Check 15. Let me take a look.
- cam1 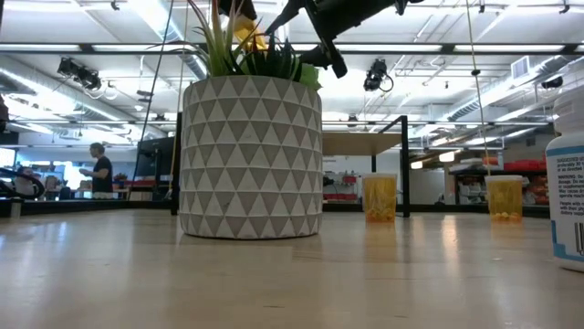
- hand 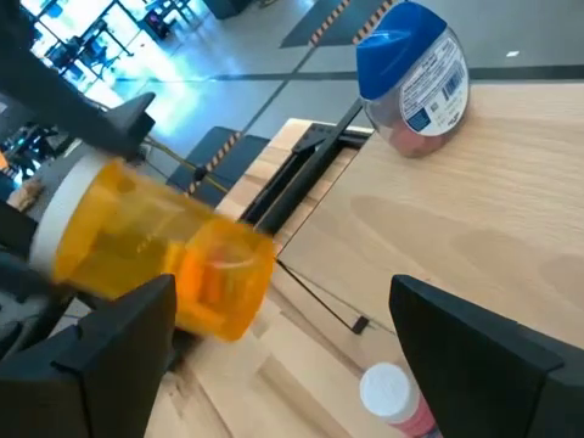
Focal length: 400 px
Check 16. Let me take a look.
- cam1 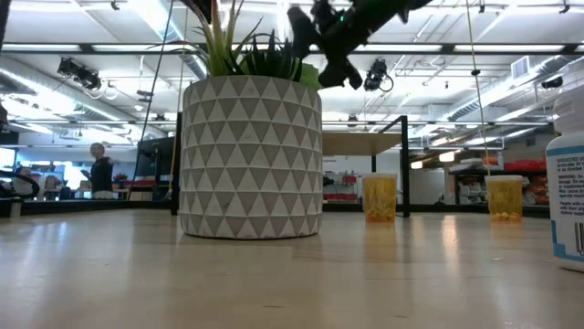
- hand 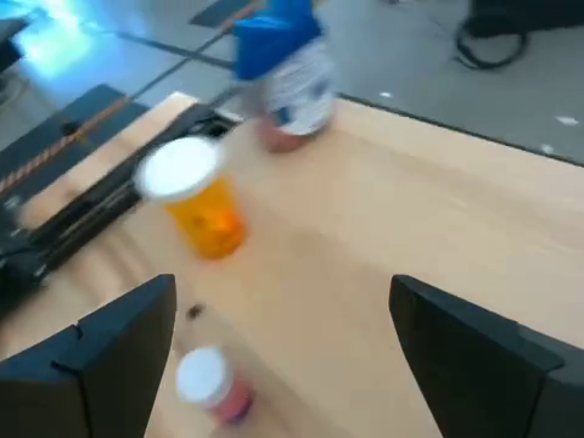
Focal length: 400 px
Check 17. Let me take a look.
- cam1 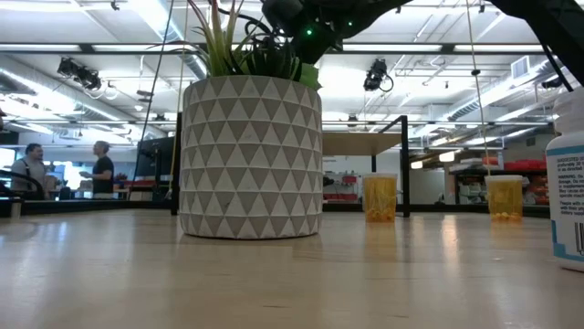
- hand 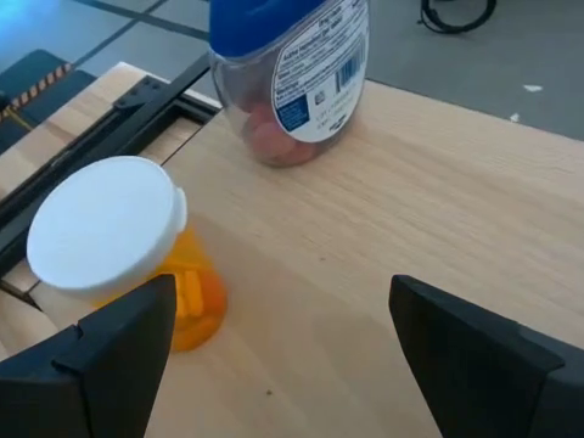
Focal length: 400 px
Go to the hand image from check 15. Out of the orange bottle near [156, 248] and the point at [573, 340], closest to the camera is the orange bottle near [156, 248].
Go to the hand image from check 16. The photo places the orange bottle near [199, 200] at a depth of 222 mm.
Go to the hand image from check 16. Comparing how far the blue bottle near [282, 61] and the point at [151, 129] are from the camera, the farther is the point at [151, 129].
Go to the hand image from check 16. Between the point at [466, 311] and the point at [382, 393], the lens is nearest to the point at [466, 311].
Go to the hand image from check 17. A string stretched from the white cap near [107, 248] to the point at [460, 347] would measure 88 mm.
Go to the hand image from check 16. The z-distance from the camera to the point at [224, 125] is 572 mm.
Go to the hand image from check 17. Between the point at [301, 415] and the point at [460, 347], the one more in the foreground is the point at [460, 347].
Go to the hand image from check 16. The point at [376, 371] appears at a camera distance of 190 mm.
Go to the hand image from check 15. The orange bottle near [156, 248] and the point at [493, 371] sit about 95 mm from each other.
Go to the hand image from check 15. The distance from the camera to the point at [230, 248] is 135 mm.
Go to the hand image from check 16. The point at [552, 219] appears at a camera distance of 223 mm.
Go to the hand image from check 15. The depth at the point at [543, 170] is 249 mm.
